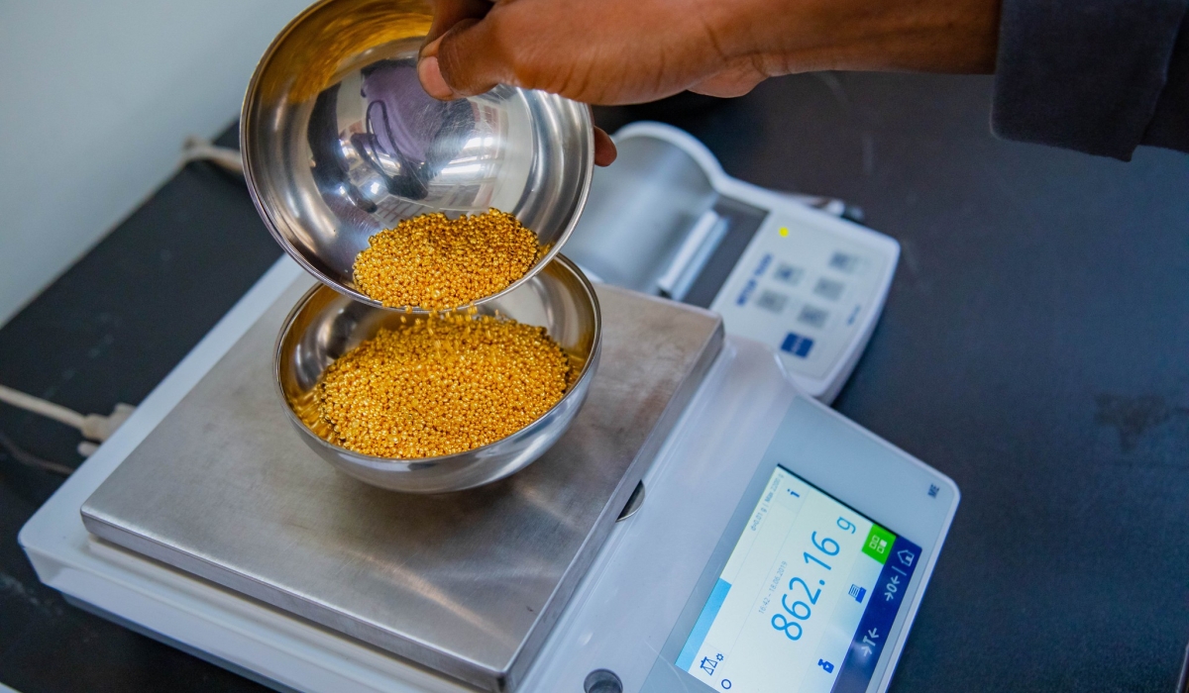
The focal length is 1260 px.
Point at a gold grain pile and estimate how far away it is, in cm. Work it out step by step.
Location: (439, 385)
Endpoints: (303, 416), (567, 361)
Apparent span = sqrt((567 - 303)^2 + (416 - 361)^2) = 270 px
True span: about 9.4 cm
Distance = focal length * true span / apparent span = 1260 * 9.4 / 270 = 43.9 cm
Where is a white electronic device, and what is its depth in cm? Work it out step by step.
Location: (736, 253)
Endpoints: (595, 179), (874, 327)
Apparent span = sqrt((874 - 595)^2 + (327 - 179)^2) = 316 px
True span: about 14.5 cm
Distance = focal length * true span / apparent span = 1260 * 14.5 / 316 = 57.8 cm
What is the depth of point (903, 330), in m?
0.59
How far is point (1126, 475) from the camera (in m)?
0.53
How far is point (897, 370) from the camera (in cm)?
57.3
